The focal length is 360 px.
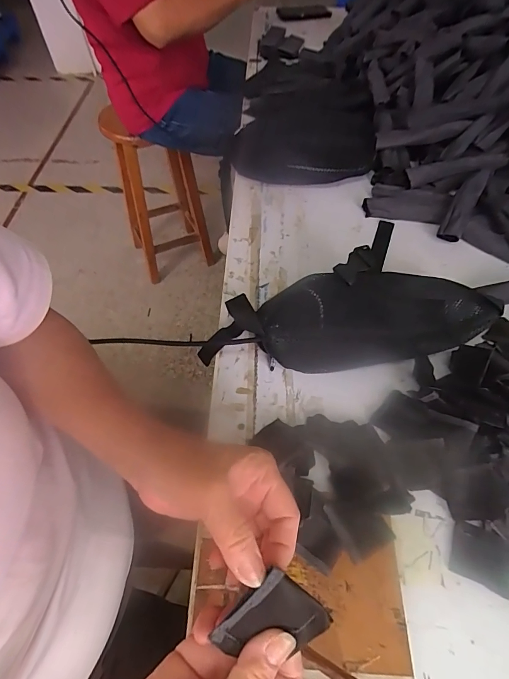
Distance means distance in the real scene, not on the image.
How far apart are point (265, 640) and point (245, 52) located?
5.153 feet

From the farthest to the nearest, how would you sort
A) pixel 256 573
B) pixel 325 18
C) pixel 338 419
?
pixel 325 18 > pixel 338 419 > pixel 256 573

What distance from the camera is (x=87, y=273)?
1.689 metres

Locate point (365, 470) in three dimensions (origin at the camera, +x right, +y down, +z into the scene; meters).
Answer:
(0.115, 0.136, 0.377)

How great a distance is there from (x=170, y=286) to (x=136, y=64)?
831 millimetres

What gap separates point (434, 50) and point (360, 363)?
2.283 ft

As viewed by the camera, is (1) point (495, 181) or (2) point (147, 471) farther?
(1) point (495, 181)

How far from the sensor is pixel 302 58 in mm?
1077

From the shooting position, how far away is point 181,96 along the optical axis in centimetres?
104.6

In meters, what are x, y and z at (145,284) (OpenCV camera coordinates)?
(-0.498, -0.249, 1.659)

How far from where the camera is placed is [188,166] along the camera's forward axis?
1.364 meters

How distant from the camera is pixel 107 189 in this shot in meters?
2.105

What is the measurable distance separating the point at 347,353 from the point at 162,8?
0.859 meters

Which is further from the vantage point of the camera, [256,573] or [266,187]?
[266,187]

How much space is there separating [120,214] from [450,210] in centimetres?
174.9

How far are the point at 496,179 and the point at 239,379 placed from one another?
606 millimetres

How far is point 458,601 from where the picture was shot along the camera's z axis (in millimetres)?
320

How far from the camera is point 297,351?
1.395 ft

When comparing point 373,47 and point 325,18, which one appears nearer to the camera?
point 373,47

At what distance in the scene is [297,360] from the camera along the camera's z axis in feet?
1.415

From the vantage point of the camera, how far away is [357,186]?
0.690m

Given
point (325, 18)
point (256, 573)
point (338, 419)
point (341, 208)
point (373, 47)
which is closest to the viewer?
point (256, 573)

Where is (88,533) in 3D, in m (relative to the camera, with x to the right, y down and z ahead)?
(-0.143, 0.167, 0.308)
